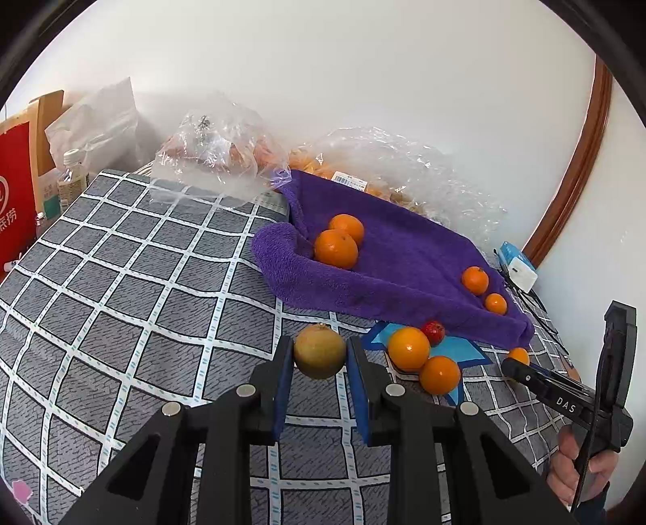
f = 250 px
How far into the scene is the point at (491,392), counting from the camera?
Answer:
About 7.2 inches.
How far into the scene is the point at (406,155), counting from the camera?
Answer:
About 14.7 inches.
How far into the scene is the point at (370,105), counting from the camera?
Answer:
About 15.3 inches.
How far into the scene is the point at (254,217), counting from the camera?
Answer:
About 10.0 inches.
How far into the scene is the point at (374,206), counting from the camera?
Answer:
About 13.8 inches.
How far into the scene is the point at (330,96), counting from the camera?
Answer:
About 15.0 inches.
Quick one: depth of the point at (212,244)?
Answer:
About 8.1 inches.
